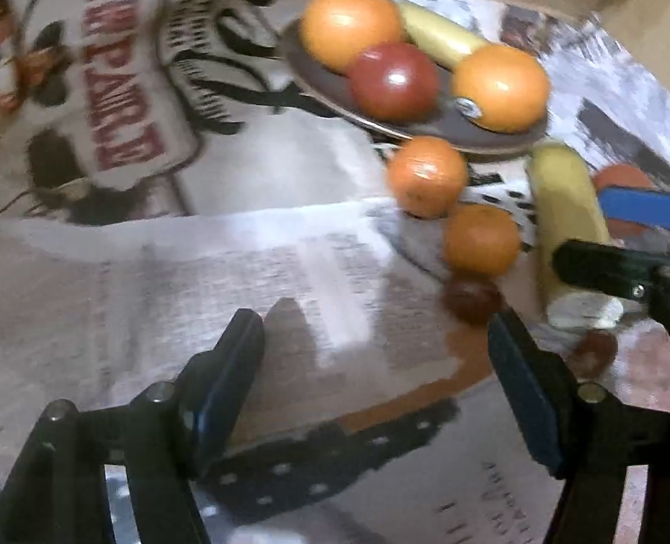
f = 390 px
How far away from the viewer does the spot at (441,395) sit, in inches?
The spot at (441,395) sits about 5.1 inches away.

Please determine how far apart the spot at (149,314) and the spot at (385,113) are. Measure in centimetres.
Roughly 14.6 centimetres.

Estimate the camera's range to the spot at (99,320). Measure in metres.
That's 0.121 metres.

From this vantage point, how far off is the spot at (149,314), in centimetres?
12.9 centimetres or so.

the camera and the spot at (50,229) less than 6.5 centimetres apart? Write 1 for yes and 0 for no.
0

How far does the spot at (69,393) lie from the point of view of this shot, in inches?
The camera is 4.0 inches from the spot at (69,393).

